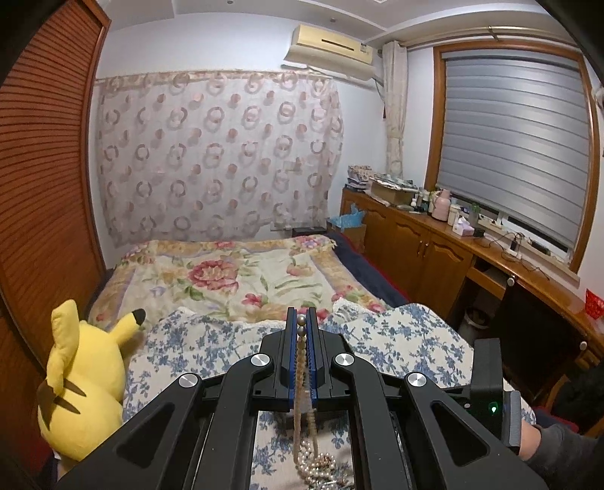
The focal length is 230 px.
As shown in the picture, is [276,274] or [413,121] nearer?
[276,274]

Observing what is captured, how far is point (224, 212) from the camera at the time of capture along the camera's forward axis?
1988 millimetres

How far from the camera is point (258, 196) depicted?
6.722 ft

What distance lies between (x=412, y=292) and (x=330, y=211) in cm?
120.6

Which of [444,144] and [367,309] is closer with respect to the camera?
[367,309]

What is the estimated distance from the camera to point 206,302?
897mm

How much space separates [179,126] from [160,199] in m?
0.65

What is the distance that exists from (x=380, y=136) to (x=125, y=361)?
264.8 centimetres

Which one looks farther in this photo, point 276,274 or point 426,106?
point 426,106

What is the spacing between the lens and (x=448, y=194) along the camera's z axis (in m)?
1.47

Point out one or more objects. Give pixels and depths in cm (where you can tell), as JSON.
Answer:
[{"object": "floral blanket", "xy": [227, 279], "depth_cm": 108.2}, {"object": "long pearl necklace", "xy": [303, 362]}, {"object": "wooden wardrobe", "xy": [42, 189]}, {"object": "yellow plush toy", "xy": [83, 377]}]

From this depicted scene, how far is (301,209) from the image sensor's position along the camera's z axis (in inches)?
88.05

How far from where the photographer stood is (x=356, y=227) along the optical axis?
6.476 feet

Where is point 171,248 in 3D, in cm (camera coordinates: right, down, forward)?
(-76.6, -4.8, 122.0)

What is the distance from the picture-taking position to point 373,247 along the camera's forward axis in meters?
1.96

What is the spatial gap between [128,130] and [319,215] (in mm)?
2017

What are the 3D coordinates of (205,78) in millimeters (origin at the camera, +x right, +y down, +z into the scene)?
(-804, -1488, 1389)

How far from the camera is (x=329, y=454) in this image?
0.23 meters
